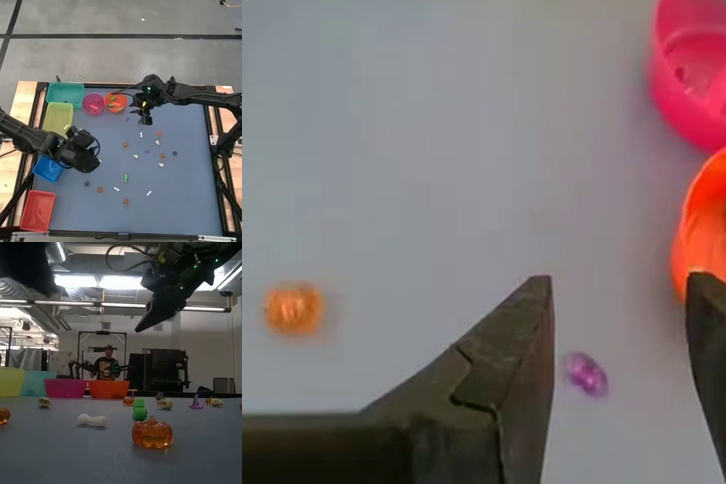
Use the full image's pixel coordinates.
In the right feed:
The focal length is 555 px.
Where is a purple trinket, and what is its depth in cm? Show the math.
Position in the image: (587, 372)
Edge pixels: (567, 356), (606, 395)
Size in pixels = √((606 − 567)² + (395 − 356)²) = 55 px
Actual size ≈ 2.5 cm
Distance = focal length × actual size ÷ size in pixels = 555 × 2.5 ÷ 55 = 25.2 cm
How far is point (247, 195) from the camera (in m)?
0.269
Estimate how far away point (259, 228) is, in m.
0.264
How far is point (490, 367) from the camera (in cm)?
6.9
